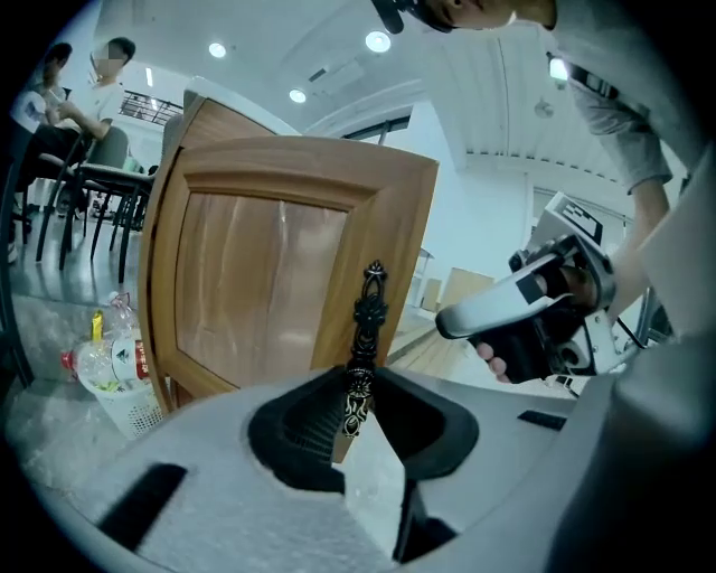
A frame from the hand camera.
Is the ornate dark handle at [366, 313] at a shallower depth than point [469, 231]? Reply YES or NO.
YES
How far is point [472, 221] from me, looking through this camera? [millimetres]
Around 2142 mm.
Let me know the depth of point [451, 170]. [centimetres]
Around 233.0 cm.
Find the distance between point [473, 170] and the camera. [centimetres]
The depth is 212.7 cm.
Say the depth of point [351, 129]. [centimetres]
It's 412.4 cm away.
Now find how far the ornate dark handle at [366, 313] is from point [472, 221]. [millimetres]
The distance is about 2810 mm.
